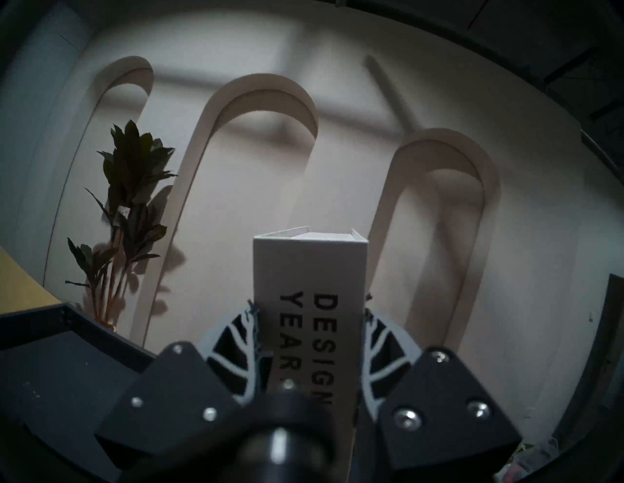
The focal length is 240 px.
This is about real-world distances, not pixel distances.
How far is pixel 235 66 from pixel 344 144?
0.958 metres

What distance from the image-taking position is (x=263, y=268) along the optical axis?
0.110 metres

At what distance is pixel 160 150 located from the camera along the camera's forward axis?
126.2cm

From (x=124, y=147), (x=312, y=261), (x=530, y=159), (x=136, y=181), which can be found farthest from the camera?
(x=530, y=159)

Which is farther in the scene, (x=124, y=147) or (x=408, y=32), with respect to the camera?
(x=408, y=32)

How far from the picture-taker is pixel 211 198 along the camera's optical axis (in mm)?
1666

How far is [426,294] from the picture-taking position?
1.592m

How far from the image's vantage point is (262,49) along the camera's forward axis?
1.501 meters

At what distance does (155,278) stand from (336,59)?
1.984 metres

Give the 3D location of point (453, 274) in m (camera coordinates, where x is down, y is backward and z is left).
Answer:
(0.225, -1.589, -1.009)

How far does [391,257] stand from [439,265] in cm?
34.7

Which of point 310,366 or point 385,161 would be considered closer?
point 310,366

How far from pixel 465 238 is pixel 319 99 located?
1.384 m

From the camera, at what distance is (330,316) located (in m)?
0.109

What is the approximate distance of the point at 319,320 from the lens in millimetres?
110

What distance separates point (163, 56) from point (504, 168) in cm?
262.3

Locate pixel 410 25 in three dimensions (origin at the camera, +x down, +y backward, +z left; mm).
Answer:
(-1656, -1484, -769)

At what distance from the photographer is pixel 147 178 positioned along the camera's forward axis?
4.412 ft

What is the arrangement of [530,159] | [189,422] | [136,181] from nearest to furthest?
[189,422], [136,181], [530,159]

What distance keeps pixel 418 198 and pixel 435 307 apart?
77.1 cm

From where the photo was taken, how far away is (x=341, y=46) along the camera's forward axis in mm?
1488

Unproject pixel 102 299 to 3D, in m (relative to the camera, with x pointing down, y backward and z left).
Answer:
(0.375, -1.365, 1.352)

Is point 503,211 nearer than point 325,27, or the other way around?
point 503,211
